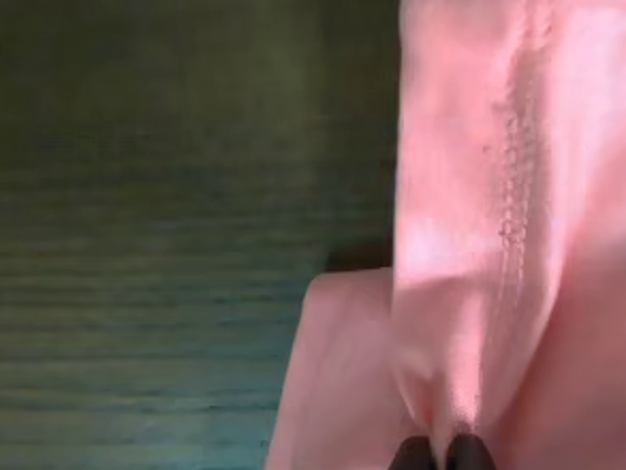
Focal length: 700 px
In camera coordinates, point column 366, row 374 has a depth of 11.8 centimeters.
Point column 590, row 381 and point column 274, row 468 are 5.8 centimeters apart.
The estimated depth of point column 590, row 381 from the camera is 11.0 centimeters.
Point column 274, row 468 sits 12.8 centimeters from the camera.
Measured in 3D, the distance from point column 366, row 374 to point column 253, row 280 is 2.6 centimeters.
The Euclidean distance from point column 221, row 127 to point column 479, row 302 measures 5.1 centimeters.
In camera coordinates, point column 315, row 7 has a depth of 10.9 centimeters.
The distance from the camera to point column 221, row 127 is 11.9 centimeters.
